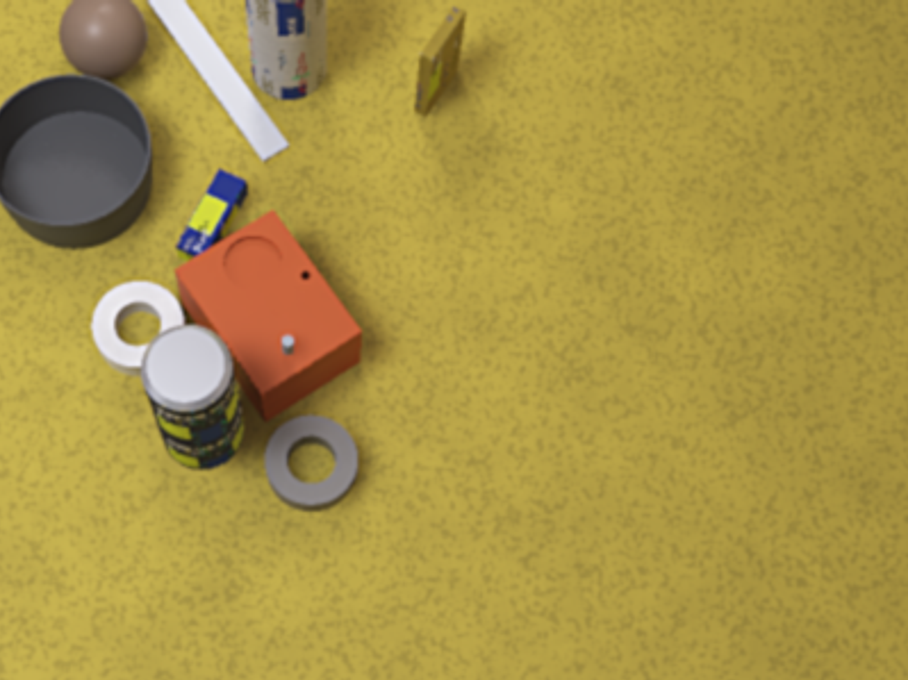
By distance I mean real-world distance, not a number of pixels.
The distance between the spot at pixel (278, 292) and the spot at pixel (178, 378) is 12.6 centimeters.
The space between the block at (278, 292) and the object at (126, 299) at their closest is 0.5 centimeters.
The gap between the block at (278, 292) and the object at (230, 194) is 1.1 centimeters.
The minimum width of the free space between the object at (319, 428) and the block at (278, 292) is 1.3 centimeters.
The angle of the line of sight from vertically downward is 21 deg.
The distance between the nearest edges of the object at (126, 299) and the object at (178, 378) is 2.6 centimeters.
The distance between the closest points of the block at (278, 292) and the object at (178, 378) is 1.1 centimeters.
